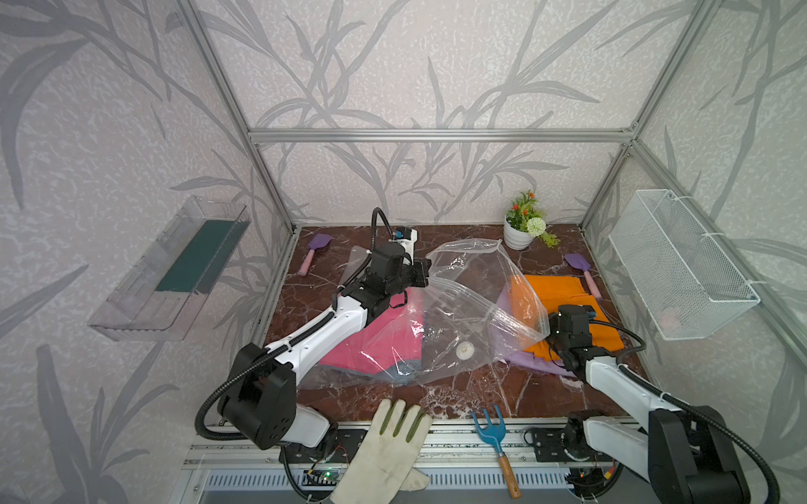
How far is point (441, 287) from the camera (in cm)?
81.1
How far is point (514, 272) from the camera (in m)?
0.845
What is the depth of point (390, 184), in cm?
113.3
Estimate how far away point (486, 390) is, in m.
0.838
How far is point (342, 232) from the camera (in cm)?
121.7
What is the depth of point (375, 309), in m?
0.601
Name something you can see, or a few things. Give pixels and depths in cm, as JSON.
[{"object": "white pot artificial plant", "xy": [523, 223], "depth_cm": 103.9}]
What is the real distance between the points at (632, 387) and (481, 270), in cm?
61.0
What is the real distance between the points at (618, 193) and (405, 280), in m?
0.854
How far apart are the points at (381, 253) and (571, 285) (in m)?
0.700
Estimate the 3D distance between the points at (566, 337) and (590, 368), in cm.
9.6
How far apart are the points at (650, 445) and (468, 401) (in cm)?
44.6
